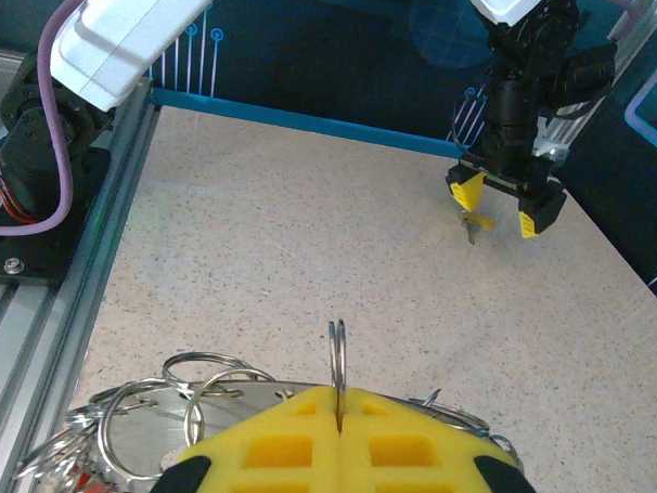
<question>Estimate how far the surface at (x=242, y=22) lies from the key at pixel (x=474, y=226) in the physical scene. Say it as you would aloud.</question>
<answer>forty-five centimetres</answer>
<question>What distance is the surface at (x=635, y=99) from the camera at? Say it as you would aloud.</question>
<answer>sixty-nine centimetres</answer>
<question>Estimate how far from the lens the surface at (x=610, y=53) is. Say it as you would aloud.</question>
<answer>forty-two centimetres</answer>
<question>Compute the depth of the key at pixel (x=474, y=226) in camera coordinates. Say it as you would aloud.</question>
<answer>sixty centimetres</answer>
